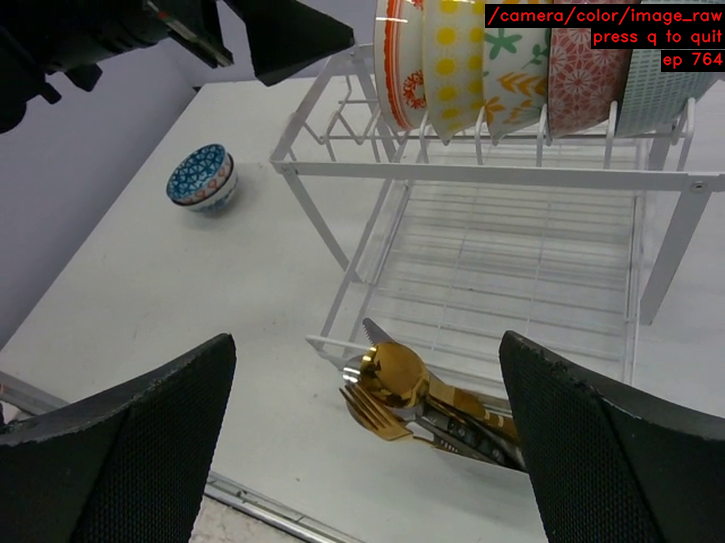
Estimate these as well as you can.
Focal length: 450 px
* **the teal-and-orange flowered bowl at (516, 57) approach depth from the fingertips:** 6.2 inches.
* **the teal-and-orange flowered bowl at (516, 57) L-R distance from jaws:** 3.0 inches right.
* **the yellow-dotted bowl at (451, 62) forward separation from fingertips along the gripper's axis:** 6.6 inches.
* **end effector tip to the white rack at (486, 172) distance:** 6.9 inches.
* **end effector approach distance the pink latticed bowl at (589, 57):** 5.7 inches.
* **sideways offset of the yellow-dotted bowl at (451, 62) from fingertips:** 1.8 inches right.
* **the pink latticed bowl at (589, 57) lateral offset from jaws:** 4.3 inches right.
